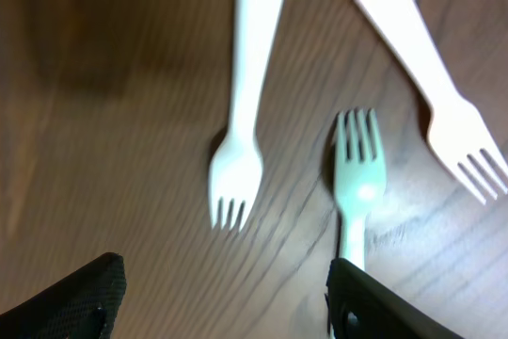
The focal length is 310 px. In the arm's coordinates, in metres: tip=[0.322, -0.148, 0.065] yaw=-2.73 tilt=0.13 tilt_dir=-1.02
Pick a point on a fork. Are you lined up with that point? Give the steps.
Fork: at (459, 137)
Where the gripper would land: (226, 195)
Error right in the image: about 0.117 m
Error up in the image: about 0.032 m
Image right, in the arm's axes = (cos(yaw), sin(yaw)) = (cos(-2.73), sin(-2.73)) = (-0.916, -0.400)
Image up, in the arm's axes = (-sin(yaw), cos(yaw)) = (0.400, -0.916)
Move = error right * image right + error up * image up = 0.117 * (-0.916, -0.400) + 0.032 * (0.400, -0.916) = (-0.094, -0.076) m
New position = tip + move = (0.322, -0.148) + (-0.094, -0.076) = (0.228, -0.224) m
Length of the move = sqrt((-0.094)^2 + (-0.076)^2) = 0.121 m
Lined up (within 0.02 m)? 0.121 >= 0.02, so no
